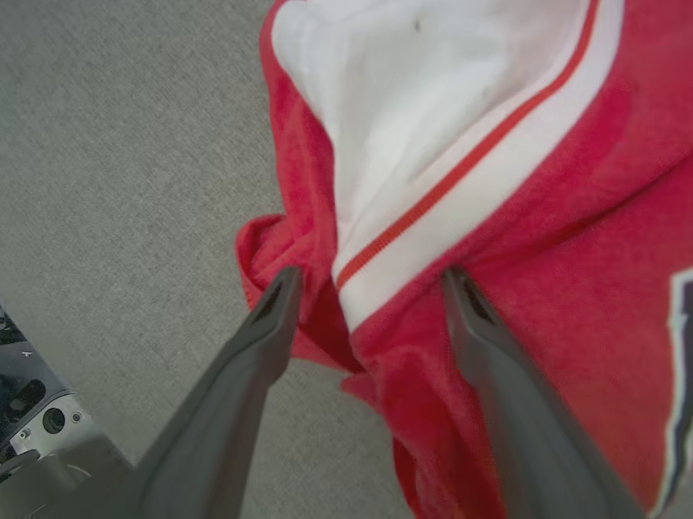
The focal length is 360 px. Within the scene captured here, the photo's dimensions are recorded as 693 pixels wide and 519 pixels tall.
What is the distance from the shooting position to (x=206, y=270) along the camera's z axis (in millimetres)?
149

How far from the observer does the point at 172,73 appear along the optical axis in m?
0.144

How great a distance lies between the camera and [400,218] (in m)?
0.092

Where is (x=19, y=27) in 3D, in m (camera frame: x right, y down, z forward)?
(-0.145, -0.103, 0.153)

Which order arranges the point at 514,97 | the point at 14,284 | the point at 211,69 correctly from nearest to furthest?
the point at 514,97 → the point at 211,69 → the point at 14,284

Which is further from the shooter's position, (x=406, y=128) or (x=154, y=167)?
(x=154, y=167)

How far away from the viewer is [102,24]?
14.7cm

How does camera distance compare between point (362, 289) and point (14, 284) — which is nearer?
point (362, 289)

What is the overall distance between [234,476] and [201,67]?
146mm

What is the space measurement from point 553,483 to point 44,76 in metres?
0.224

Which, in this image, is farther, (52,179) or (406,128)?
(52,179)

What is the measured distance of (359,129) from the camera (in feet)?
0.309

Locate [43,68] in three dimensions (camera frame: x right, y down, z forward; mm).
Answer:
(-132, -83, 152)

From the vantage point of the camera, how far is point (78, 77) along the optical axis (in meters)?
0.150

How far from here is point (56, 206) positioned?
0.516ft

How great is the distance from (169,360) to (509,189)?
0.150 metres

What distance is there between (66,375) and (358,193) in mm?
165

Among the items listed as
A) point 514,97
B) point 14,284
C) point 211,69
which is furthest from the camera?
point 14,284

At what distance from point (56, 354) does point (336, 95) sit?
0.174 m

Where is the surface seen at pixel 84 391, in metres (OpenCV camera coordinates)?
(-0.121, 0.061, 0.165)

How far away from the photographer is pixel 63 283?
161 millimetres

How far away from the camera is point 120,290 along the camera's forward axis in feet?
0.513

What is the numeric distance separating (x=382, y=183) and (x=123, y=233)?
0.396 feet
